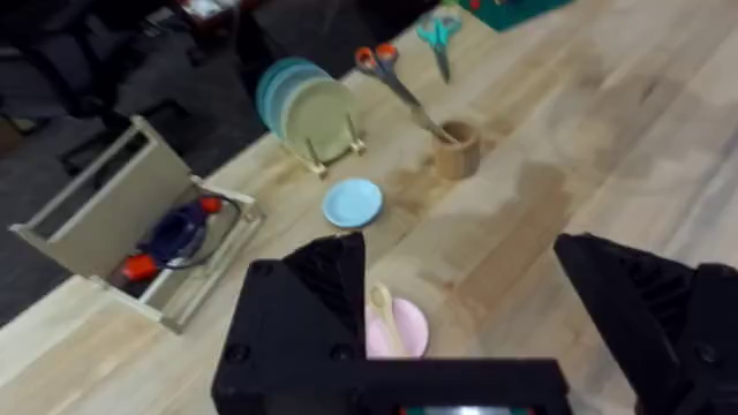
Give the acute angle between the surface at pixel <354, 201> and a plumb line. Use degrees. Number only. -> 86
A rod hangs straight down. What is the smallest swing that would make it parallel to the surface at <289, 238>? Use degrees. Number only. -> 90
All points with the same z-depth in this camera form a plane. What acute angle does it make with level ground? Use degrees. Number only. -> 40
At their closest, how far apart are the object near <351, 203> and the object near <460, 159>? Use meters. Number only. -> 0.077
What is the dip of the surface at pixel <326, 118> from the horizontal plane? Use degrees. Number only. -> 76
